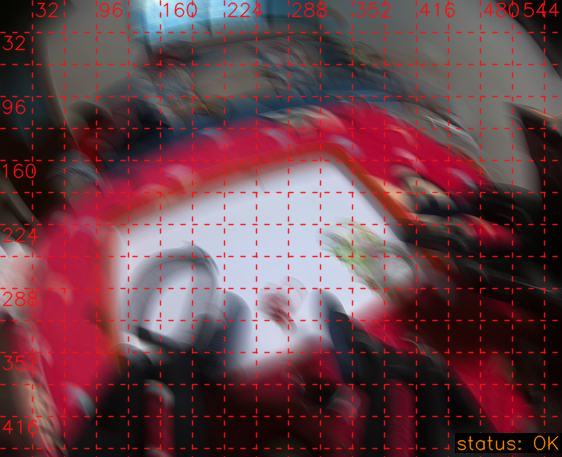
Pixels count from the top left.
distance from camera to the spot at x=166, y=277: 18.6 cm.
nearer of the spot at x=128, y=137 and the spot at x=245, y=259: The spot at x=245, y=259.
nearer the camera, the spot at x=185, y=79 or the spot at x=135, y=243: The spot at x=135, y=243.
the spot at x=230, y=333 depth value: 9.3 cm.
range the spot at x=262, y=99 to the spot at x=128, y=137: 95.6 cm.
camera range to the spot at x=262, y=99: 130.3 cm.
